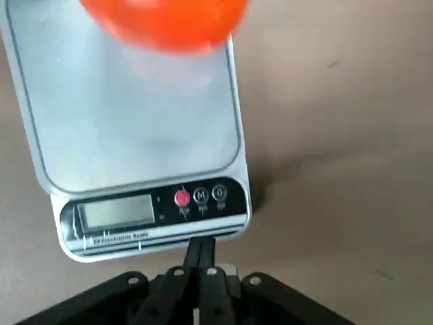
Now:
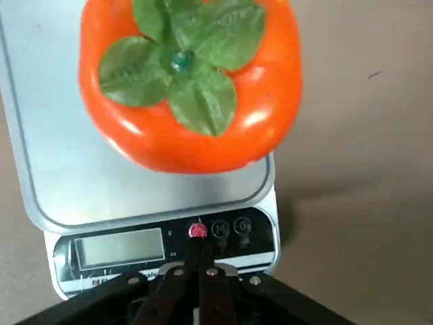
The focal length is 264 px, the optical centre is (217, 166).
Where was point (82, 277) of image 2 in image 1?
[85, 237]
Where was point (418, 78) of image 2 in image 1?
[370, 67]
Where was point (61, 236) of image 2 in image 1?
[68, 201]
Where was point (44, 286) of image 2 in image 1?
[51, 248]
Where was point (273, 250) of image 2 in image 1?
[245, 213]
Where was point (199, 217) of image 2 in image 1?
[183, 185]
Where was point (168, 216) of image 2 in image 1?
[156, 183]
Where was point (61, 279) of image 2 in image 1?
[67, 239]
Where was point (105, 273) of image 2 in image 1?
[105, 234]
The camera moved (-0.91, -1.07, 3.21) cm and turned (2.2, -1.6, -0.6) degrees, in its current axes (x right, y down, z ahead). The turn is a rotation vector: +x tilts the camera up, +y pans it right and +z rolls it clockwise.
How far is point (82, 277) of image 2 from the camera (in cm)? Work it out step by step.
In image 1: (85, 237)
Lens distortion: small
With the camera's turn undone = (85, 237) rotated by (-2.2, 1.6, 0.6) degrees = (92, 246)
Disparity in y = 246 - 277 = -31 px
Pixels from centre = 246 - 166 = 80 px
Depth = (focal length * move down - pixels from centre * move ahead) / disparity = (264 * (-1.07) - 80 * 3.21) / (-31) = (-282.48 - 256.8) / (-31) = -539.28 / (-31) = 17.4 cm
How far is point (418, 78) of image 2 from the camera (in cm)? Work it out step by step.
In image 1: (370, 67)
Lens distortion: small
With the camera's turn undone = (370, 67) rotated by (-2.2, 1.6, 0.6) degrees = (379, 78)
Disparity in x = 379 - 418 = -39 px
Pixels from centre = 379 - 217 = 162 px
Depth = (focal length * move right - pixels from centre * move ahead) / disparity = (264 * (-0.91) - 162 * 3.21) / (-39) = (-240.24 - 520.02) / (-39) = -760.26 / (-39) = 19.5 cm
